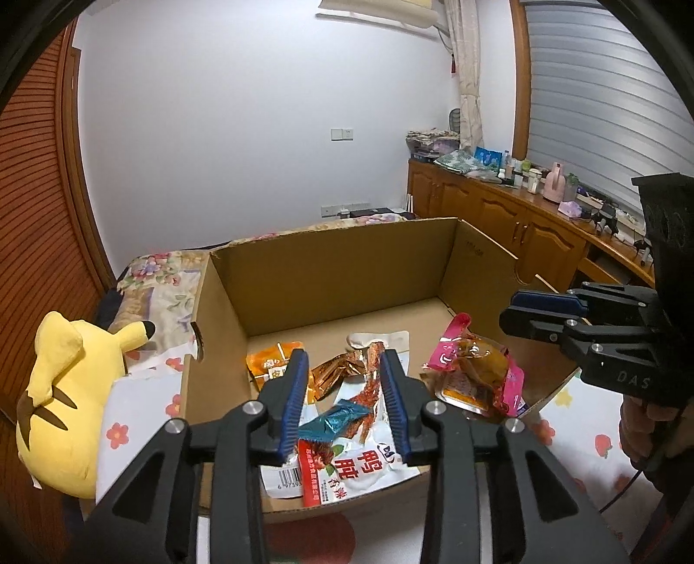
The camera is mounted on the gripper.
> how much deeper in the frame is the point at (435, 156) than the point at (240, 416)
1.66 m
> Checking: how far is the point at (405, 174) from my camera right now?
2.08 m
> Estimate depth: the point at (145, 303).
0.74 m
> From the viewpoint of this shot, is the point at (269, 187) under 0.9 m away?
nope
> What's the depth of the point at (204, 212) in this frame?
1.66 m
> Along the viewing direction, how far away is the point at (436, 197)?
1.83 m
